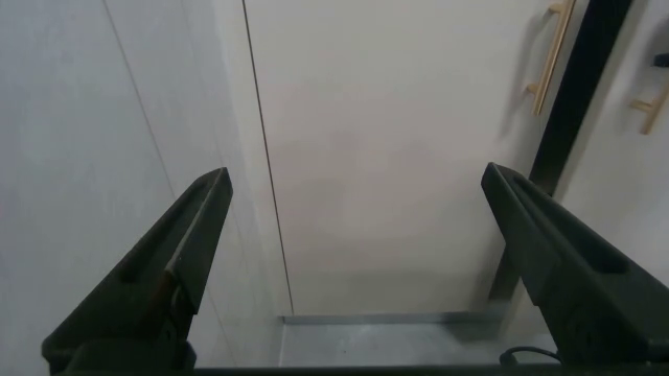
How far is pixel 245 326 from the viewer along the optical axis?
490 millimetres

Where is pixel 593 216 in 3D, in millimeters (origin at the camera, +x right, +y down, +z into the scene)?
(456, 42, 584)

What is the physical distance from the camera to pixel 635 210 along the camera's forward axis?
22.92 inches

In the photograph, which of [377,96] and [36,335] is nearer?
[36,335]

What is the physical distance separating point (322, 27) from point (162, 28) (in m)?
0.190

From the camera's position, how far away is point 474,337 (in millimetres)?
773

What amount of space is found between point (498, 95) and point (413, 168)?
14.9cm

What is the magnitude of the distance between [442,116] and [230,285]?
1.174 feet

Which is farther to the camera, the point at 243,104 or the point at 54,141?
the point at 243,104

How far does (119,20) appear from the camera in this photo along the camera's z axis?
198 millimetres

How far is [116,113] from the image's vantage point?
0.653 ft

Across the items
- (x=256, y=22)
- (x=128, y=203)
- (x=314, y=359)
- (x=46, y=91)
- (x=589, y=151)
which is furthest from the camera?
(x=314, y=359)

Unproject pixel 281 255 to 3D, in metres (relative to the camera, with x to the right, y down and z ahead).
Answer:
(-0.087, 0.110, 0.596)

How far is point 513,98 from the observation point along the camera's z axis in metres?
0.456

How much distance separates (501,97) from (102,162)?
1.500ft

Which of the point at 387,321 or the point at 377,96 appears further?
the point at 387,321

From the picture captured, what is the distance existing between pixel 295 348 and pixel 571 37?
74.4cm

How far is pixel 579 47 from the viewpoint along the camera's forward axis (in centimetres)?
41.6

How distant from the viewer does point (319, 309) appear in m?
0.698

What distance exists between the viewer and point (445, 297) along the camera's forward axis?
69.2cm

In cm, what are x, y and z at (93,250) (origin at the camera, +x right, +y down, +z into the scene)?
(-12.9, 3.1, 18.4)

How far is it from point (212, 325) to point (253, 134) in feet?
0.789

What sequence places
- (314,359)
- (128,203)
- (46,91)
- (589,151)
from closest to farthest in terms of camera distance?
(46,91) < (128,203) < (589,151) < (314,359)
